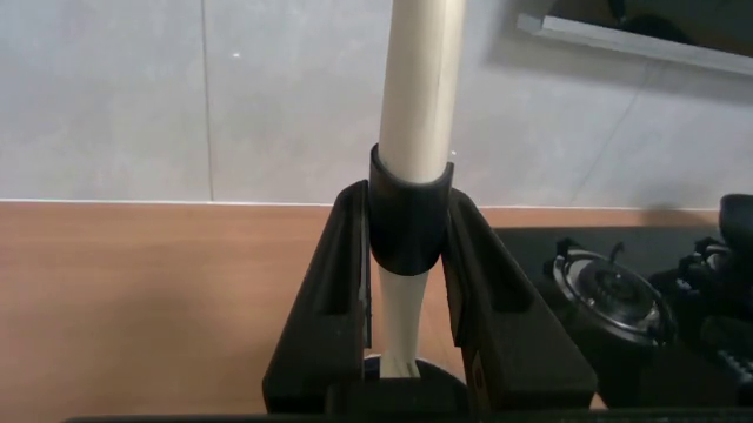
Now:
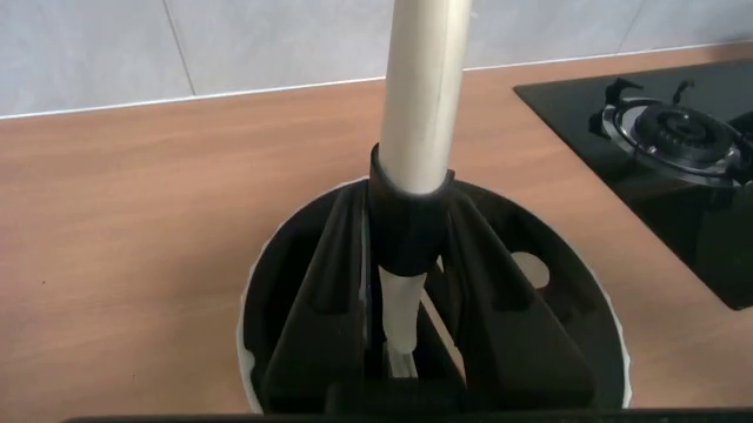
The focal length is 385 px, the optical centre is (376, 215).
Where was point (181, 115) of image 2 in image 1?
[199, 218]
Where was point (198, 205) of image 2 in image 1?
[207, 308]
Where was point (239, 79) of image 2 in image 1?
[254, 191]
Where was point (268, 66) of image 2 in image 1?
[281, 184]
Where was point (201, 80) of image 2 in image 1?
[221, 187]
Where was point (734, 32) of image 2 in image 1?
[658, 200]
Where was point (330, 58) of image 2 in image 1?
[333, 184]
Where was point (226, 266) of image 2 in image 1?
[227, 371]
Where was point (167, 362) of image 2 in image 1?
out of view
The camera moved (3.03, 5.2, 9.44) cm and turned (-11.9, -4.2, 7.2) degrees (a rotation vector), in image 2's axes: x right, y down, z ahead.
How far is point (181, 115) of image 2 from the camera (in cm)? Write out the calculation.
Same point in image 1: (199, 218)
Lens distortion: small
With the camera's turn undone = (199, 218) rotated by (11.9, 4.2, -7.2) degrees = (227, 159)
Shift in x = 227 - 181 = 46 px
Pixels from centre = 227 - 376 = -149 px
Depth = (focal length · move right - pixels from centre · move ahead) / shift = (385 · 3.03 - (-149) · 9.44) / 46 = (1166.55 - (-1406.56)) / 46 = 2573.11 / 46 = 55.9 cm
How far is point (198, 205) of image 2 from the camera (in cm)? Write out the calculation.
Same point in image 1: (207, 308)
Lens distortion: small
With the camera's turn undone = (207, 308) rotated by (11.9, 4.2, -7.2) degrees = (252, 242)
Shift in x = 252 - 198 = 54 px
Pixels from centre = 252 - 376 = -124 px
Depth = (focal length · move right - pixels from centre · move ahead) / shift = (385 · 3.03 - (-124) · 9.44) / 54 = (1166.55 - (-1170.56)) / 54 = 2337.11 / 54 = 43.3 cm
